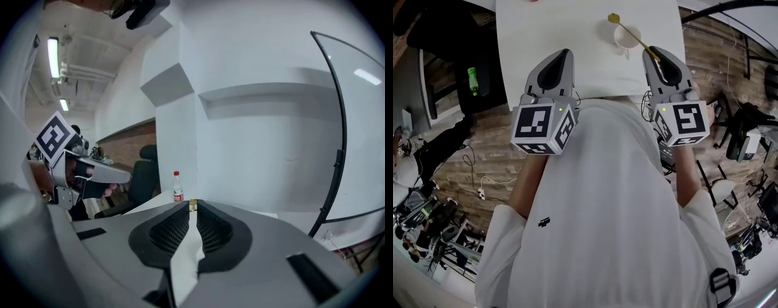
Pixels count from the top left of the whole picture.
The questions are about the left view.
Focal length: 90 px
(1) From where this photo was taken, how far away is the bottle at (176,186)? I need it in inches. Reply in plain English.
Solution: Along the camera's viewing axis, the bottle at (176,186) is 21.5 in out.
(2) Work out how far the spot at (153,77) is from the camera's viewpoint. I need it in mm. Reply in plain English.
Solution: In camera coordinates, the spot at (153,77) has a depth of 518 mm.
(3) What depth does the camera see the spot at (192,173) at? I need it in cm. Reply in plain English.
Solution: The camera sees the spot at (192,173) at a depth of 62.4 cm.
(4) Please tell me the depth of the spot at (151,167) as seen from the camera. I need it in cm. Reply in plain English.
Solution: The spot at (151,167) has a depth from the camera of 102.0 cm.
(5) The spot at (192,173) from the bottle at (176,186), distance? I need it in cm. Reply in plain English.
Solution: Going straight from the spot at (192,173) to the bottle at (176,186) covers 13.8 cm.
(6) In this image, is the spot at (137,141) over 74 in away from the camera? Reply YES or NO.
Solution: NO
